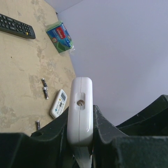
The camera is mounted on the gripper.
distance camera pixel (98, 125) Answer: 8.9 cm
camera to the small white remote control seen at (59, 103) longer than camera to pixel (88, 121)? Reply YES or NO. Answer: YES
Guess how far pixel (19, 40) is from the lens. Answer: 44.5 cm
